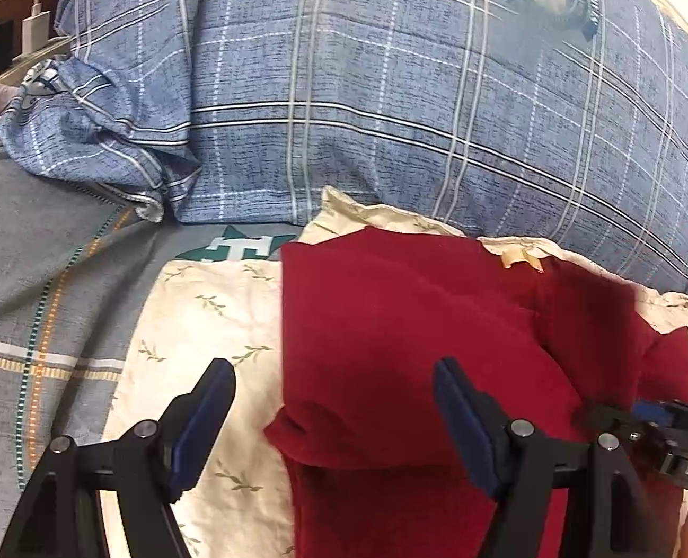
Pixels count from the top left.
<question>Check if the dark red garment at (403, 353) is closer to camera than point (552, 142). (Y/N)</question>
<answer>Y</answer>
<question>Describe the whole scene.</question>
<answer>A dark red garment lies partly folded on cream fabric with a small leaf print. Blue plaid fabric is bunched up behind it, and grey fabric with coloured stripes is on the left. Black gripper fingers with dark blue pads reach in from the bottom, and part of another gripper shows at the right edge.</answer>
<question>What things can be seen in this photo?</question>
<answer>Red garment, blue plaid fabric, cream leaf-print fabric, grey striped fabric, black gripper parts</answer>
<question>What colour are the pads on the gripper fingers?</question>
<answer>The pads on the gripper fingers are dark blue.</answer>
